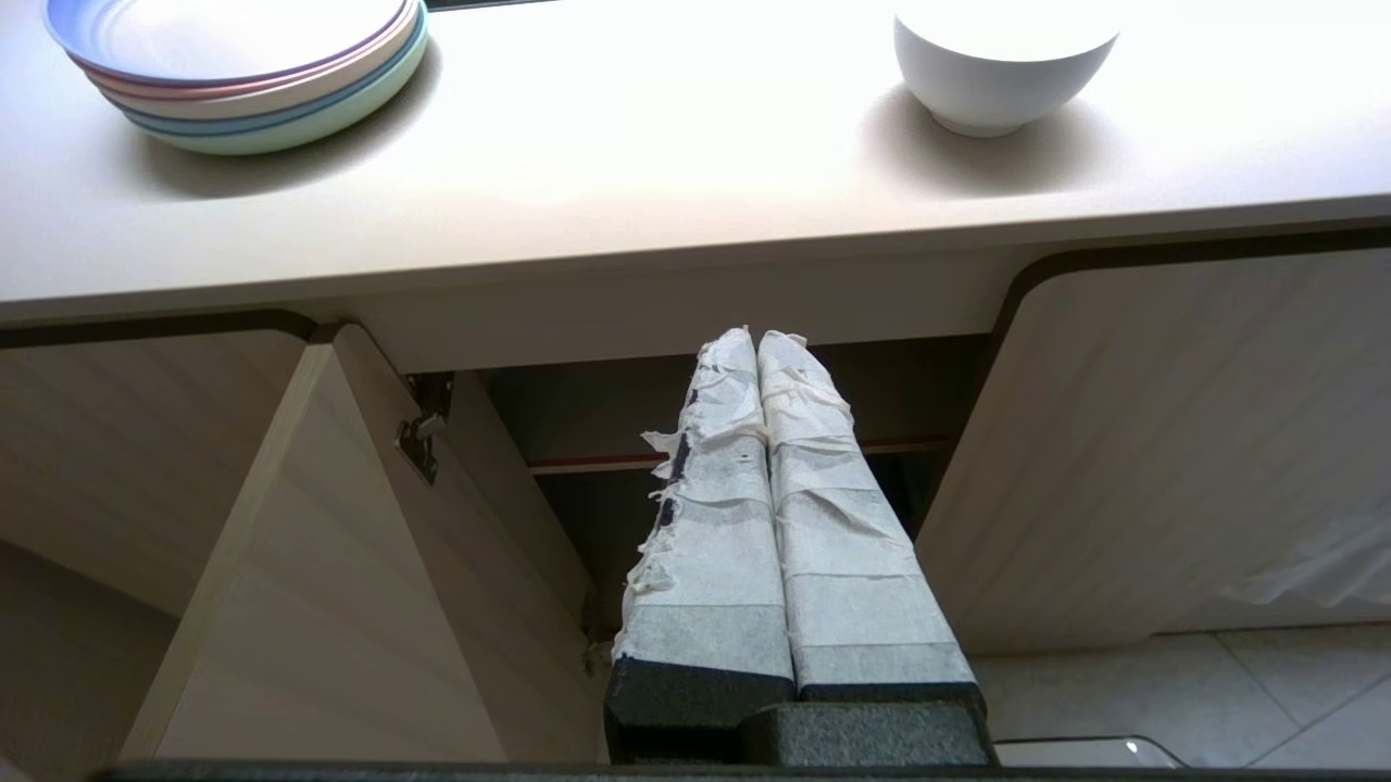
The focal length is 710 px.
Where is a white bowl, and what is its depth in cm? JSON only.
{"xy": [997, 88], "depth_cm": 34.4}
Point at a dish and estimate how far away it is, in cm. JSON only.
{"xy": [161, 41], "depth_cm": 44.6}
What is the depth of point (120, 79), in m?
0.39
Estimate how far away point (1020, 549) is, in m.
0.73
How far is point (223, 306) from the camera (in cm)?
40.1
